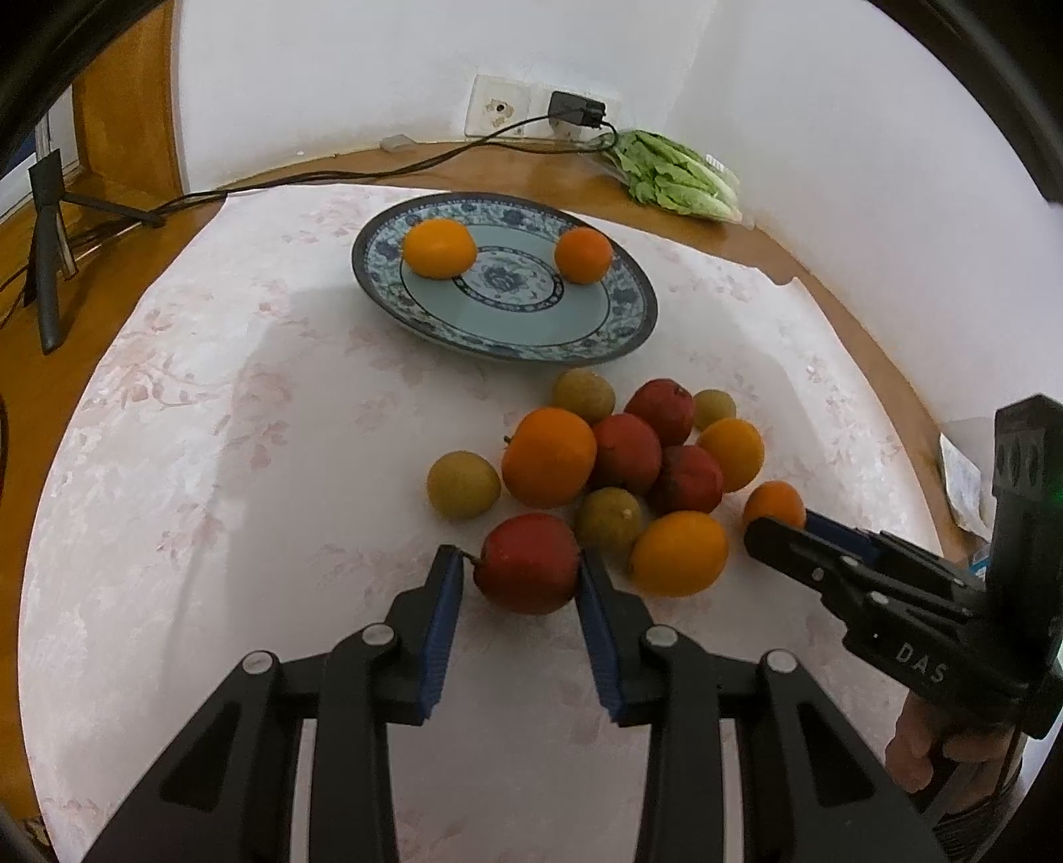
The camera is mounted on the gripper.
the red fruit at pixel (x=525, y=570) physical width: 1.1 inches
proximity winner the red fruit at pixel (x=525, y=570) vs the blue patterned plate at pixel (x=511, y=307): The red fruit
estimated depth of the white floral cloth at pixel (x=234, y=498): 4.9 inches
